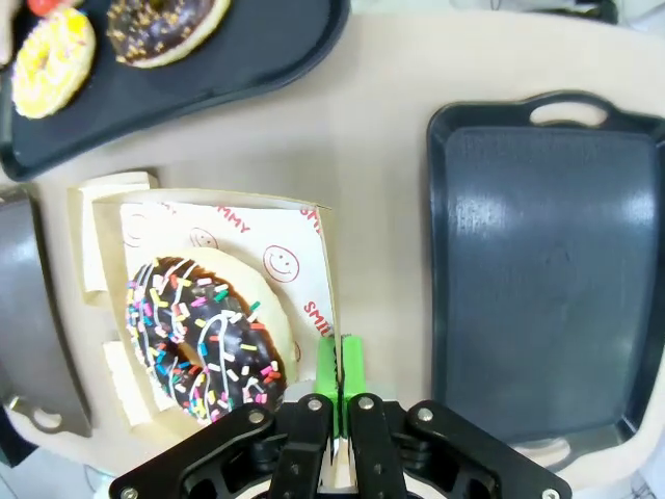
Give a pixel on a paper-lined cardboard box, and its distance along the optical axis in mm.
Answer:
[312, 225], 146 mm

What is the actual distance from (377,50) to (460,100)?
3.53 inches

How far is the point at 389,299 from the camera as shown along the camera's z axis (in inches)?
14.29

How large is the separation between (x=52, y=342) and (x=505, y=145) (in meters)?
0.640

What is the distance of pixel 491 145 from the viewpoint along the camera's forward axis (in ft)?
1.027

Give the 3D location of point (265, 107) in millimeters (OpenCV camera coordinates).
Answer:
(-65, -144, 337)

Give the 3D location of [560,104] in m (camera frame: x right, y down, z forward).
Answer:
(0.216, -0.146, 0.291)

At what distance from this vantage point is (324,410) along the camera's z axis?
0.317 ft

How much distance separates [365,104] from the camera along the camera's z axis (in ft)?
1.066

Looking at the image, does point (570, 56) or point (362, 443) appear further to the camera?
point (570, 56)

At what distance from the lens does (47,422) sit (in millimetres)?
483

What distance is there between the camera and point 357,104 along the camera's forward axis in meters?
0.326

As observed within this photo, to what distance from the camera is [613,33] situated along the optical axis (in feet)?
0.874

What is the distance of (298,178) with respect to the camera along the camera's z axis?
0.348m

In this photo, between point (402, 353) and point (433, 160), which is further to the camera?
point (402, 353)

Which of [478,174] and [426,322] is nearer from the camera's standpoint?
[478,174]

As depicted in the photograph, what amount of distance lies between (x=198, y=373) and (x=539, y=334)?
333 mm

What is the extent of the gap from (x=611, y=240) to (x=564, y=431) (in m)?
0.238
